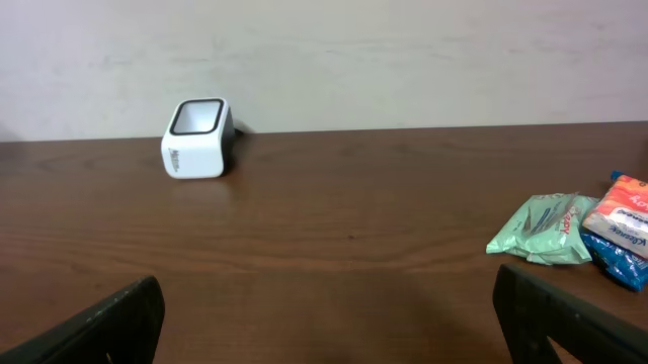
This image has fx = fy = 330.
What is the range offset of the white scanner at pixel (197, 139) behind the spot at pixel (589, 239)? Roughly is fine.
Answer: Behind the spot at pixel (589, 239), at a greater camera distance, sits the white scanner at pixel (197, 139), by 15cm.
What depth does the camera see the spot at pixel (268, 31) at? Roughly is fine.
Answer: The camera's distance to the spot at pixel (268, 31) comes out to 52cm.
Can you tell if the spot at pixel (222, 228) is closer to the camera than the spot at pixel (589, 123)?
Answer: yes
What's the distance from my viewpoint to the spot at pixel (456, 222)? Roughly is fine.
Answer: The spot at pixel (456, 222) has a depth from the camera of 37cm.
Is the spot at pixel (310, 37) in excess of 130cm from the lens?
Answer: no
